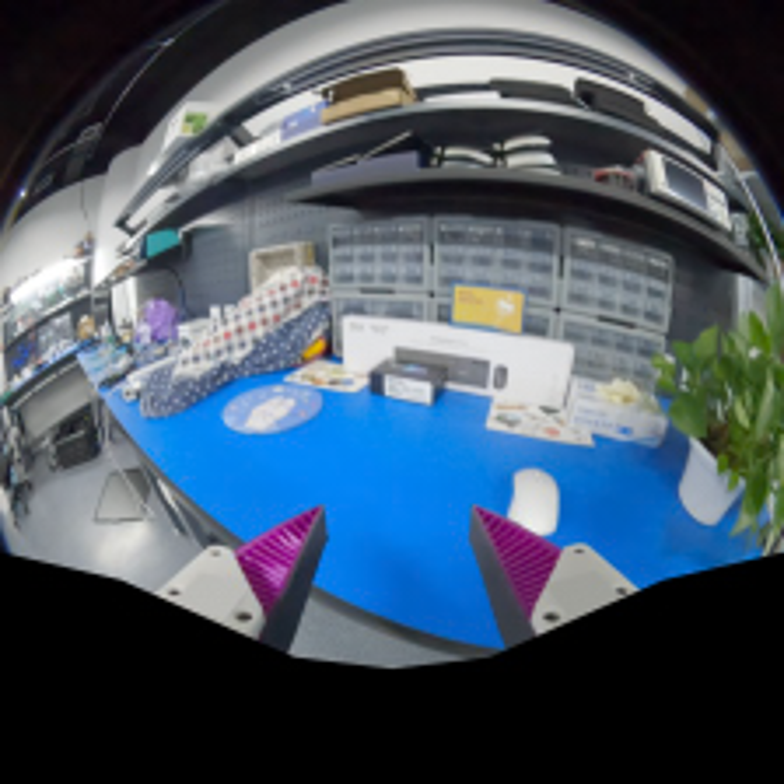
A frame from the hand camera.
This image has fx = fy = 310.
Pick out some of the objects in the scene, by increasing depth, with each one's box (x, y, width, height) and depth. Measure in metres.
- white computer mouse: [508, 469, 52, 67], 0.323 m
- white tissue box: [567, 378, 101, 70], 0.476 m
- clear plastic drawer cabinet: [560, 228, 116, 104], 0.492 m
- clear plastic drawer cabinet: [556, 312, 109, 80], 0.549 m
- clear plastic drawer cabinet: [434, 217, 126, 91], 0.576 m
- white keyboard box: [343, 315, 231, 95], 0.579 m
- yellow box: [452, 284, 73, 48], 0.582 m
- round mouse pad: [224, 385, 98, 49], 0.588 m
- clear plastic drawer cabinet: [430, 298, 126, 42], 0.591 m
- small black box: [371, 360, 77, 46], 0.596 m
- clear plastic drawer cabinet: [329, 217, 101, 73], 0.706 m
- patterned cloth: [140, 266, 189, 150], 0.752 m
- clear plastic drawer cabinet: [332, 290, 98, 67], 0.781 m
- teal box: [144, 231, 38, 28], 1.226 m
- purple plastic bag: [144, 301, 34, 42], 1.233 m

